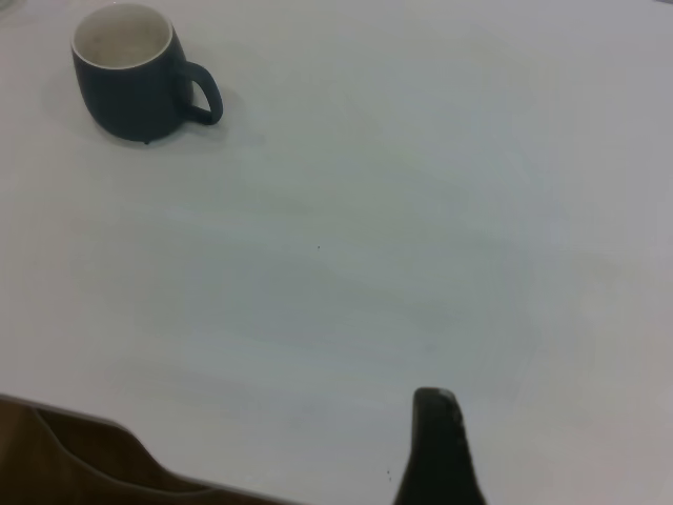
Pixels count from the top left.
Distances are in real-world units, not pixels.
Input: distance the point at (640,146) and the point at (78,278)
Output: 19.9 inches
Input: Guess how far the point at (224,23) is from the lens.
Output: 25.9 inches
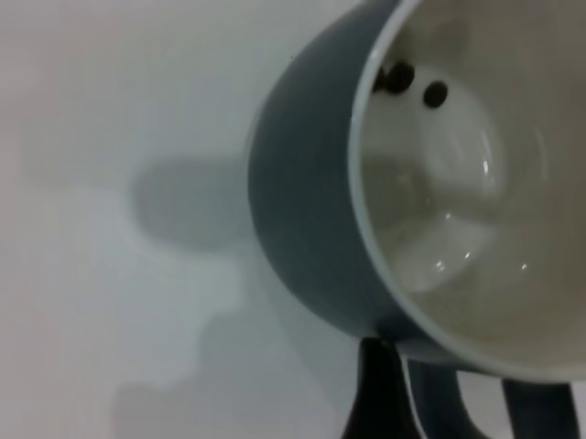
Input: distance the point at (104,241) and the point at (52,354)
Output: 1.5 inches
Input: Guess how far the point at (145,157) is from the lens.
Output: 6.9 inches
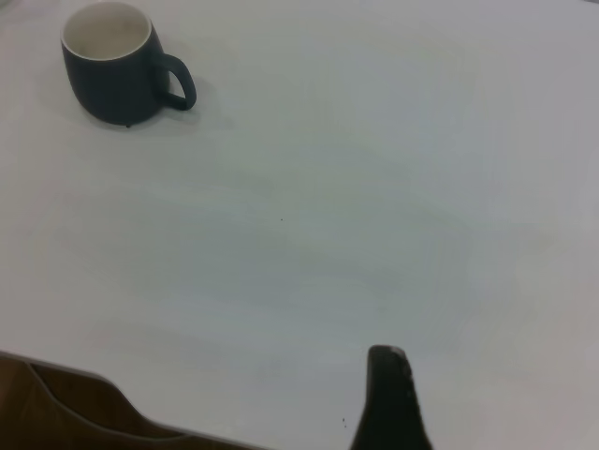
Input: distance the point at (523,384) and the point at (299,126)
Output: 12.5 inches
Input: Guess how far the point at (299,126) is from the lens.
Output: 23.1 inches
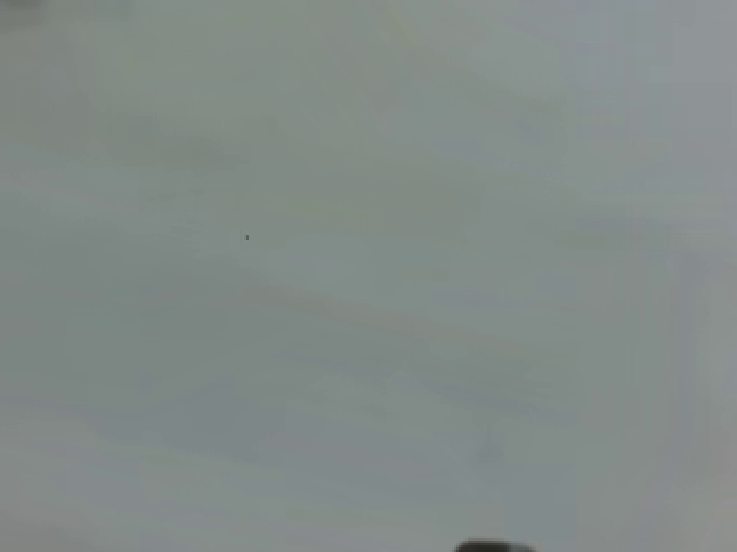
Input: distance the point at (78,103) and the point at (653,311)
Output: 9.4 inches
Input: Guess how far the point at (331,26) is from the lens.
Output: 22.9 inches
